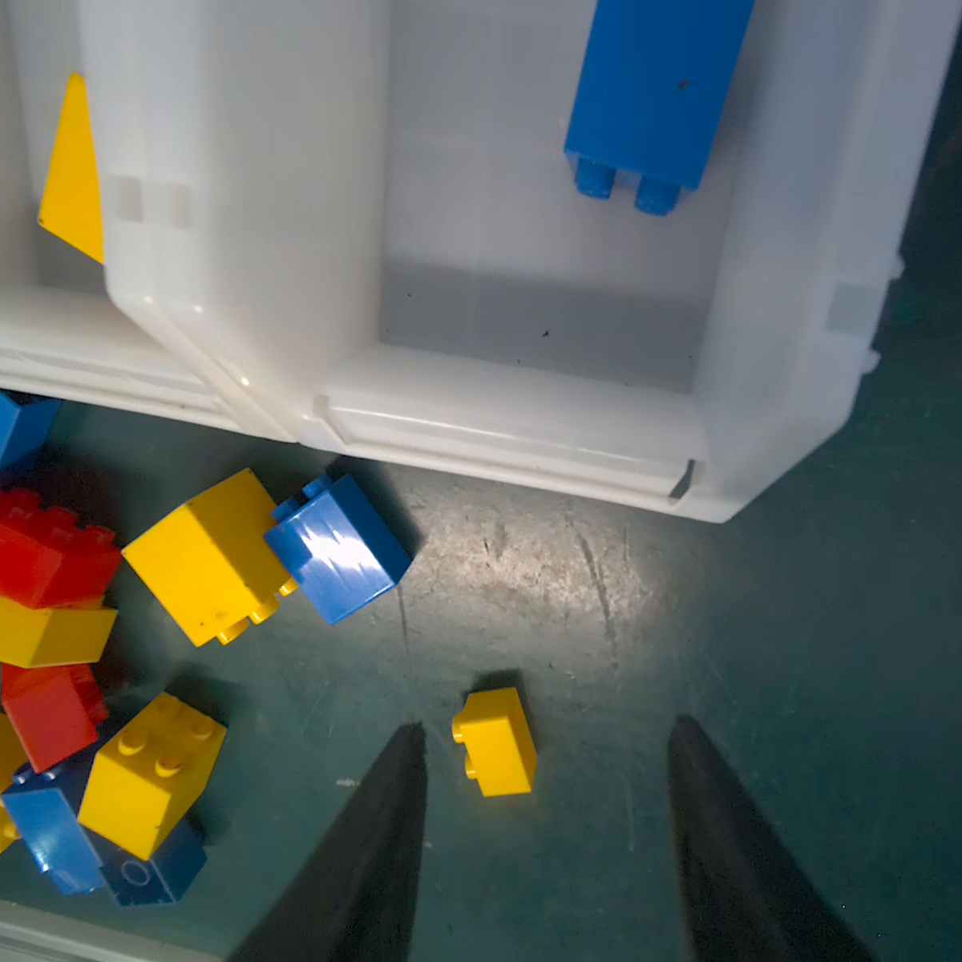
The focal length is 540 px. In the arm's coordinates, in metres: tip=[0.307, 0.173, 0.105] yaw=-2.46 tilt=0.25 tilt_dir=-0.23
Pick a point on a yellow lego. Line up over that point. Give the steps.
Yellow lego: at (203, 559)
Spot straight below the gripper: (569, 527)
Gap right in the image: about -0.115 m
Gap up in the image: about -0.004 m
Image right, in the arm's axes = (cos(yaw), sin(yaw)) = (cos(-2.46), sin(-2.46)) = (-0.777, -0.630)
Image up, in the arm's axes = (-sin(yaw), cos(yaw)) = (0.630, -0.777)
Move = gap right * image right + gap up * image up = -0.115 * (-0.777, -0.630) + (-0.004) * (0.630, -0.777) = (0.087, 0.076) m
New position = tip + move = (0.307, 0.173) + (0.087, 0.076) = (0.394, 0.249) m
Distance to move = sqrt(0.087^2 + 0.076^2) = 0.116 m
Lined up before the move (within 0.02 m)? 0.116 >= 0.02, so no
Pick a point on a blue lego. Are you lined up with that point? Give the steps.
Blue lego: at (662, 51)
Spot straight below the gripper: (569, 527)
Gap right in the image: about 0.020 m
Gap up in the image: about 0.119 m
Image right, in the arm's axes = (cos(yaw), sin(yaw)) = (cos(-2.46), sin(-2.46)) = (-0.777, -0.630)
Image up, in the arm's axes = (-sin(yaw), cos(yaw)) = (0.630, -0.777)
Move = gap right * image right + gap up * image up = 0.020 * (-0.777, -0.630) + 0.119 * (0.630, -0.777) = (0.059, -0.105) m
New position = tip + move = (0.307, 0.173) + (0.059, -0.105) = (0.366, 0.068) m
Distance to move = sqrt(0.059^2 + (-0.105)^2) = 0.120 m
Lined up (within 0.02 m)? 0.120 >= 0.02, so no
